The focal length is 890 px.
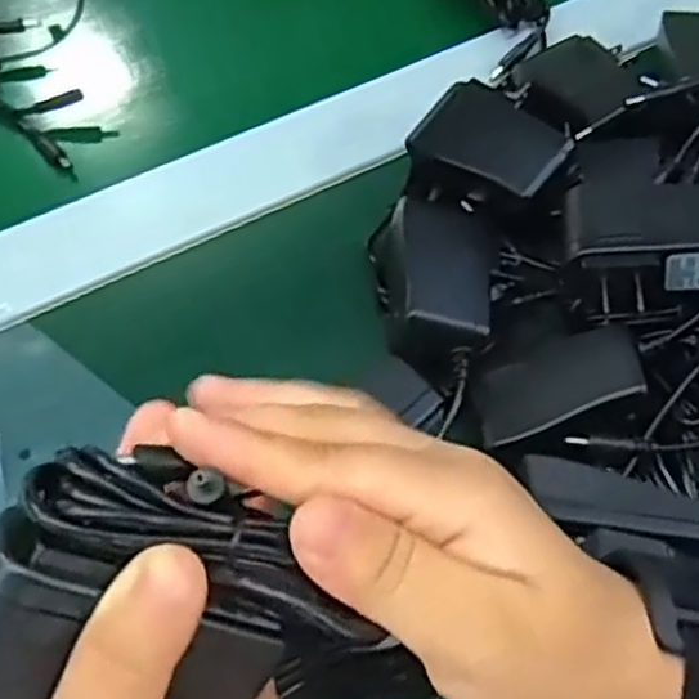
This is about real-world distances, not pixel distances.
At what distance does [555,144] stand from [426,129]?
2.45 inches

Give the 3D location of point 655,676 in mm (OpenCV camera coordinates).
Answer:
(76, 80, 222)

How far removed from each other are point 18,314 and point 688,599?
30.8cm

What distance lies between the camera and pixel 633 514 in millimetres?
278

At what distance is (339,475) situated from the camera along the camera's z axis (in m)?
0.214

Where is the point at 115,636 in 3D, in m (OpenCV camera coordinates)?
(-0.048, 0.059, 0.197)

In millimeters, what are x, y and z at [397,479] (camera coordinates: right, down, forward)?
(12, 30, 214)

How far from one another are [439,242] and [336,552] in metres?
0.201

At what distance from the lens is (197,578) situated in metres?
0.203

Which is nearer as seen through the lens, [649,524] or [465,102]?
[649,524]

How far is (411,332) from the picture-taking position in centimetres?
35.4

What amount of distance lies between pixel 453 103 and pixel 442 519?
242mm

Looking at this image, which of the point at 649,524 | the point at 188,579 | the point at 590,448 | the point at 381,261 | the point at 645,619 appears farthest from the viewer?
the point at 381,261

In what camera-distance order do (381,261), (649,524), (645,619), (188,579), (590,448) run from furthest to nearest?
(381,261) > (590,448) > (649,524) > (645,619) > (188,579)

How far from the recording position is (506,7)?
1.524 ft

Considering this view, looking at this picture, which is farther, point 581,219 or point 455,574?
point 581,219

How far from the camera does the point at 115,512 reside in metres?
0.205

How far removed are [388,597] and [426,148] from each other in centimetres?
24.3

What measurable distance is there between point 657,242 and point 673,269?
0.015 metres

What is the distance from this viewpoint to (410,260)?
14.45 inches

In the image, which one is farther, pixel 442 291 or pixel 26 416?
pixel 26 416

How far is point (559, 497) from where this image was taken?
279 millimetres

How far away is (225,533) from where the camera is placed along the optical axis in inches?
8.26
